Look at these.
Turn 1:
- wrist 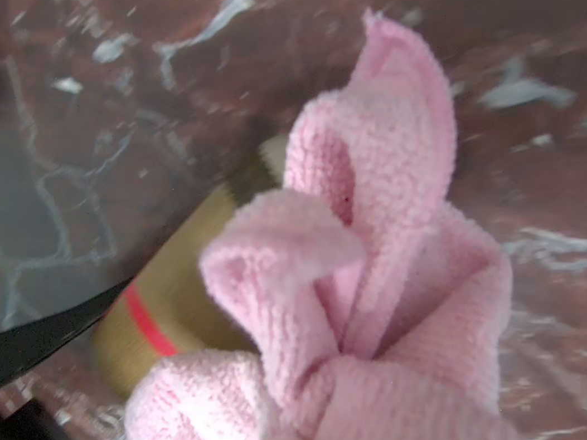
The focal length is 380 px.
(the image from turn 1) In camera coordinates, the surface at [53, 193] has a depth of 0.198 m.
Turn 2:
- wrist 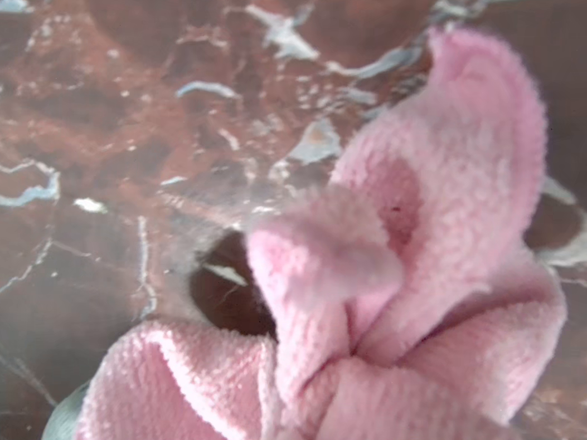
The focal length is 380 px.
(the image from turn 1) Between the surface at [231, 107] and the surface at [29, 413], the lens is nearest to the surface at [231, 107].
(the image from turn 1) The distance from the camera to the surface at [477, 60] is 0.120 m.
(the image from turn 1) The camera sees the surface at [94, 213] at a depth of 0.193 m.
